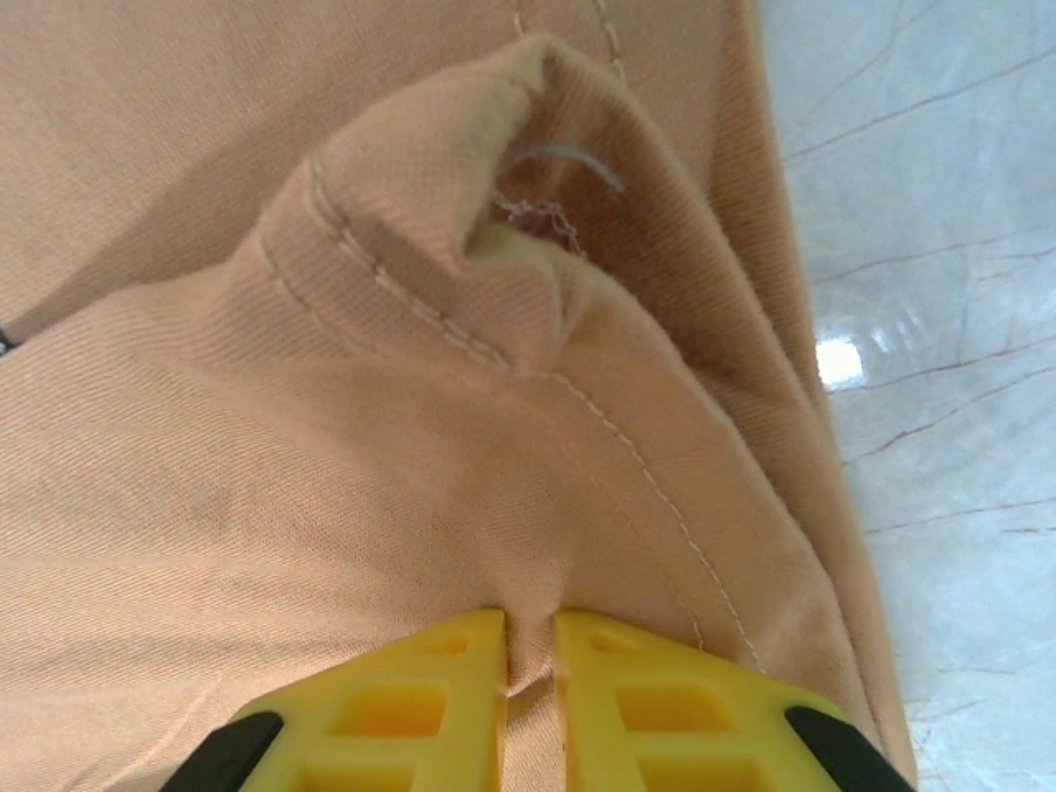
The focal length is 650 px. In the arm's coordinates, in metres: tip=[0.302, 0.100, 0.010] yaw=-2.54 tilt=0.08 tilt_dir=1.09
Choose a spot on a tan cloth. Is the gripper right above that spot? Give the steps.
Tan cloth: at (413, 413)
Spot straight below the gripper: (530, 642)
Error right in the image ≈ -0.012 m
Error up in the image ≈ 0.041 m
Image right, in the arm's axes = (cos(yaw), sin(yaw)) = (cos(-2.54), sin(-2.54)) = (-0.824, -0.566)
Image up, in the arm's axes = (-sin(yaw), cos(yaw)) = (0.566, -0.824)
Move = error right × image right + error up × image up = -0.012 × (-0.824, -0.566) + 0.041 × (0.566, -0.824) = (0.033, -0.027) m
New position = tip + move = (0.302, 0.100) + (0.033, -0.027) = (0.335, 0.073) m
Length of the move = √(0.033² + (-0.027)²) = 0.043 m
Lined up (within 0.02 m)? 0.043 ≥ 0.02, so no
